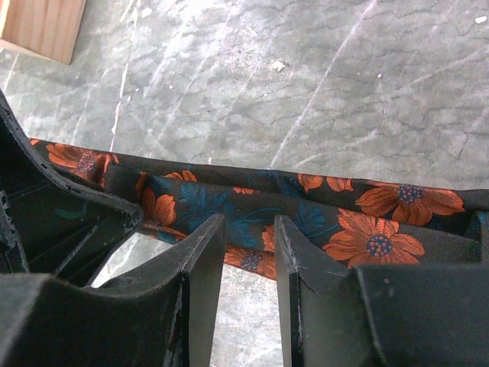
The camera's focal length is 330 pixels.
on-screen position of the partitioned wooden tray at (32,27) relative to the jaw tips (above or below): above
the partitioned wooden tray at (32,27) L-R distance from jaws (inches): left 6
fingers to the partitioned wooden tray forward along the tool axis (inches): 6
